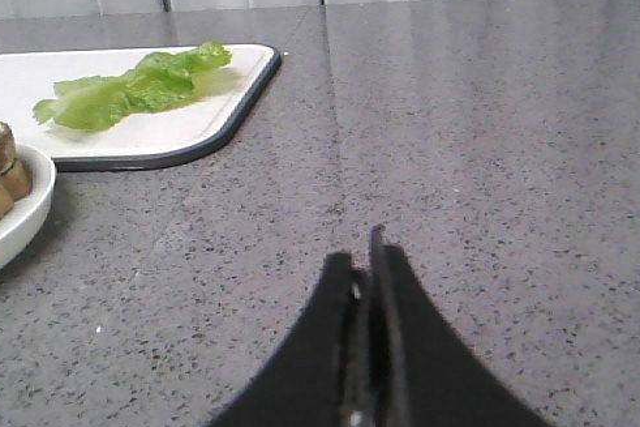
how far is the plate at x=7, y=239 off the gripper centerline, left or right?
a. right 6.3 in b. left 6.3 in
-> b
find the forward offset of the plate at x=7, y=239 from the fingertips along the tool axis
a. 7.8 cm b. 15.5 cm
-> b
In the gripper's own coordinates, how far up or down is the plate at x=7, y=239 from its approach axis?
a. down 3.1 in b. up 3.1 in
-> a
